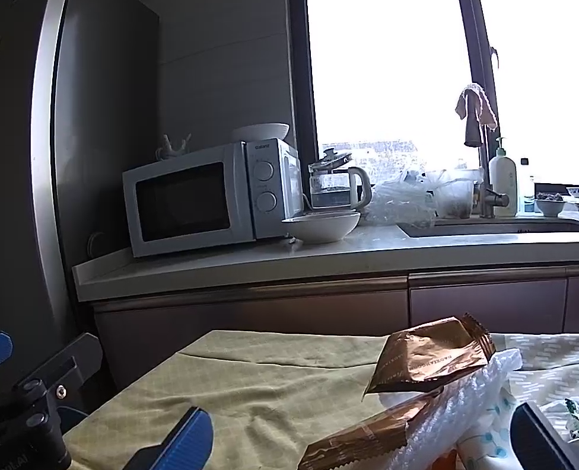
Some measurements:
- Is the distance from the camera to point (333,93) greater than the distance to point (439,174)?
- Yes.
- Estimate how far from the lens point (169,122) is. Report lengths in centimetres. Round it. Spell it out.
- One hundred twenty-nine centimetres.
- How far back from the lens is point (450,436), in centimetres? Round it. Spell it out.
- Sixteen centimetres.
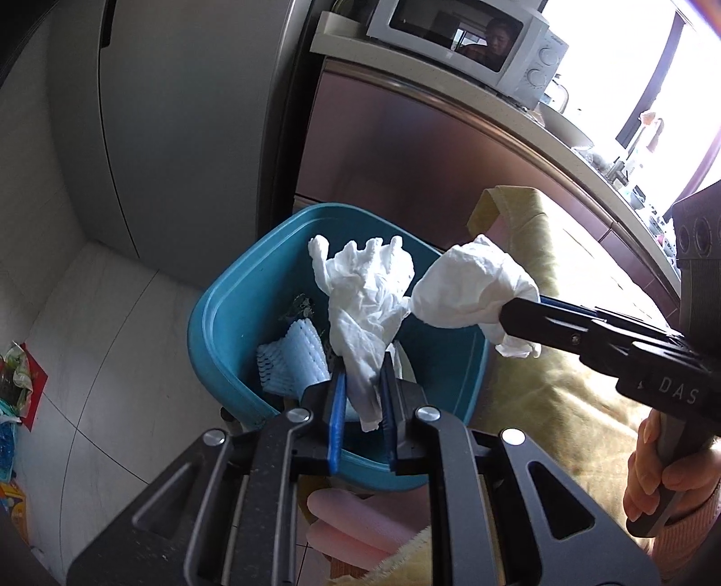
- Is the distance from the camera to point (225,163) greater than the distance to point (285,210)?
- No.
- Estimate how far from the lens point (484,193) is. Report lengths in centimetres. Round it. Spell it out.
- Forty-one centimetres.
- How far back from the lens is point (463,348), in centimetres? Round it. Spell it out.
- Twenty-two centimetres.
